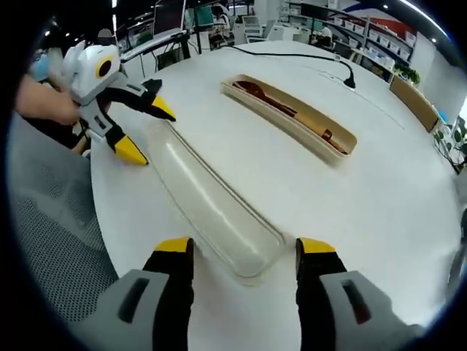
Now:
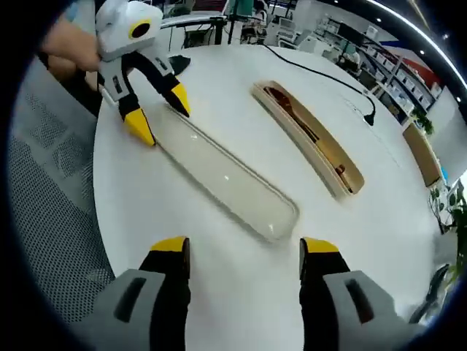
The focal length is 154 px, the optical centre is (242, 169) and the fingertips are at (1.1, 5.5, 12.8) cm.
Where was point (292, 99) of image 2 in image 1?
[262, 85]
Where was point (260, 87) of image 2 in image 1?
[229, 84]
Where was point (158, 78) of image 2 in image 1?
[136, 100]
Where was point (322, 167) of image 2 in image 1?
[307, 138]
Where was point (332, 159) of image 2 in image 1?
[316, 128]
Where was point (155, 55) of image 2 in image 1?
[125, 83]
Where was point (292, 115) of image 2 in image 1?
[264, 99]
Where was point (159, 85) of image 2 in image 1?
[139, 105]
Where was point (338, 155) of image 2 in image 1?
[322, 122]
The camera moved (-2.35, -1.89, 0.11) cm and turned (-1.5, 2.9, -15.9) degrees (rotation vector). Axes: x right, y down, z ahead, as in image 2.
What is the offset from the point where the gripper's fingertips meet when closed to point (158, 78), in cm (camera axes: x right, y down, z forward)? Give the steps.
Same point in image 1: (136, 100)
Lens distortion: too large to triangulate
Estimated depth ≈ 15.7 cm
Right of the camera ≈ -11.2 cm
Down from the camera ≈ -12.1 cm
From the fingertips = (right, down, depth) - fingertips = (-11.2, -12.1, 15.7) - (1.1, 5.5, 12.8) = (-12.3, -17.6, 2.9) cm
Is that point where the fingertips would close? no
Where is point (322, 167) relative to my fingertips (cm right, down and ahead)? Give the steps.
Same point in image 1: (307, 138)
Lens distortion: too large to triangulate
Estimated depth ≈ 17.7 cm
Right of the camera ≈ 10.2 cm
Down from the camera ≈ -0.2 cm
From the fingertips = (right, down, depth) - fingertips = (10.2, -0.2, 17.7) - (1.1, 5.5, 12.8) = (9.1, -5.7, 4.9) cm
Is that point where the fingertips would close? no
